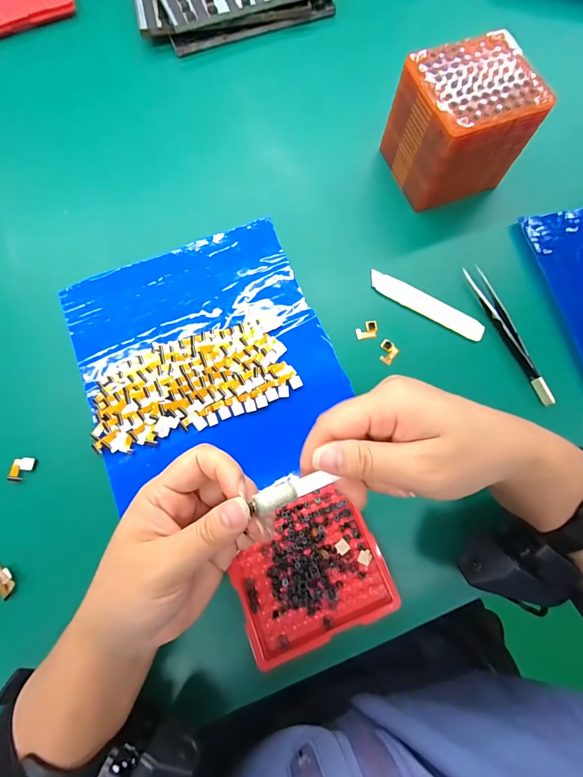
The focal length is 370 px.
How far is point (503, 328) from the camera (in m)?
0.297
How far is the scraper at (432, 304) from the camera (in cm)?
31.3
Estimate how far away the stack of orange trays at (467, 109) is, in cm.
31.9
